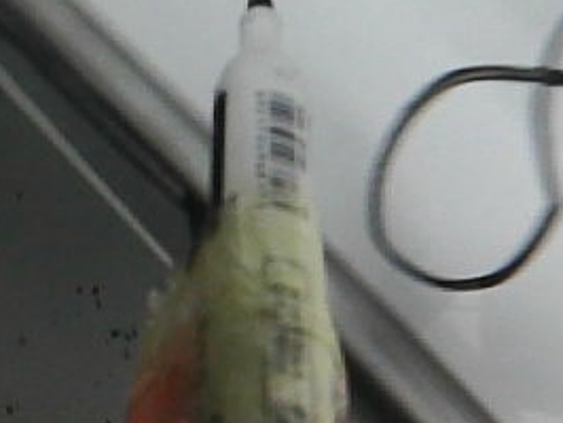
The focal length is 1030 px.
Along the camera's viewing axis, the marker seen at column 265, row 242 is 12.5 centimetres out.
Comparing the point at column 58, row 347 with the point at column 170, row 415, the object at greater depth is the point at column 58, row 347.
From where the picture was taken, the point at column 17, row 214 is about 117.6 centimetres away.
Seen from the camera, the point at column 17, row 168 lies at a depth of 119.4 centimetres.
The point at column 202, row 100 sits 29.8 centimetres from the camera.
